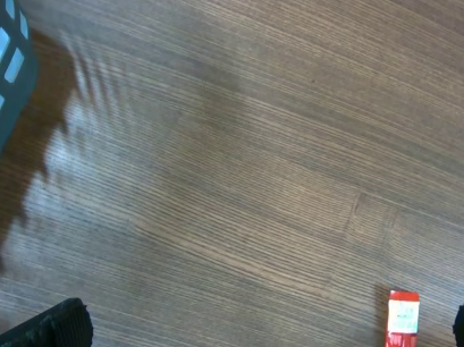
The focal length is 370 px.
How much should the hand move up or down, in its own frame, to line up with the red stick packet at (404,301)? Down 15.0 centimeters
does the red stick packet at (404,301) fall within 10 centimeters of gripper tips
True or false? False
